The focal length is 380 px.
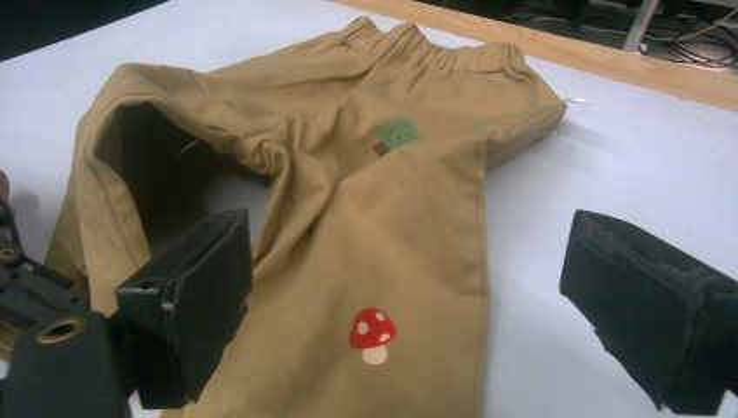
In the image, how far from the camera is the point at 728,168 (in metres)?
0.239

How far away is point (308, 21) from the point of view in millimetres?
442

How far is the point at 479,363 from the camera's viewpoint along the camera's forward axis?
17.1cm

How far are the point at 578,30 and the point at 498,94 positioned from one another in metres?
1.639

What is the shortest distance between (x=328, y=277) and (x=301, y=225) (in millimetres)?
34

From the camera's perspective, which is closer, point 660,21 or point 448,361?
point 448,361

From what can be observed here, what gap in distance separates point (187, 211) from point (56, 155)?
6.17 inches

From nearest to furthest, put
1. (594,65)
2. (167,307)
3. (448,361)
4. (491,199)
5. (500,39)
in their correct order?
(167,307) → (448,361) → (491,199) → (594,65) → (500,39)

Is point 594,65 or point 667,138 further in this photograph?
point 594,65

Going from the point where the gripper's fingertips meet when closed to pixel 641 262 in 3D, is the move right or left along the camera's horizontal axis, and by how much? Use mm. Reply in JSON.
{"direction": "right", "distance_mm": 41}

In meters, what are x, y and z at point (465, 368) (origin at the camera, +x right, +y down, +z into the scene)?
(0.044, 0.072, 0.170)

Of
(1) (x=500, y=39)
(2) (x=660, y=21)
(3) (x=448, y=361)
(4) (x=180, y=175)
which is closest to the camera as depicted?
(3) (x=448, y=361)

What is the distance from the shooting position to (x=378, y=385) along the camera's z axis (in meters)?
0.170

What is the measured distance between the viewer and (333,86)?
1.013 feet

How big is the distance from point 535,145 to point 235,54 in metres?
0.313

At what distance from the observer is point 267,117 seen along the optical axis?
252 millimetres

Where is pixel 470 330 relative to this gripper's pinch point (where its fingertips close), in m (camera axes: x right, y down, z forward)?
(0.040, 0.051, 0.068)

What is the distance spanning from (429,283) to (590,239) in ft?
0.395

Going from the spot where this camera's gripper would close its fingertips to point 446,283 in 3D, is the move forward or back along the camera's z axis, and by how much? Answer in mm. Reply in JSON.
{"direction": "forward", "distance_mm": 82}

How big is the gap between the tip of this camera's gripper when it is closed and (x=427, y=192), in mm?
97

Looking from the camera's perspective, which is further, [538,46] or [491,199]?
[538,46]

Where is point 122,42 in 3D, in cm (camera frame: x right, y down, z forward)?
(-29.1, -19.6, 44.5)

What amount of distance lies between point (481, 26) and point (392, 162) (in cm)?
31.8

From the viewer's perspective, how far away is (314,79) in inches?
12.13

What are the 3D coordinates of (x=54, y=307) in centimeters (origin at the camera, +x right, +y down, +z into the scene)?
(-14.7, 4.6, 17.6)

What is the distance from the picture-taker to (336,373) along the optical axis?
0.174 metres

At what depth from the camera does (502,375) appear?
0.554 ft
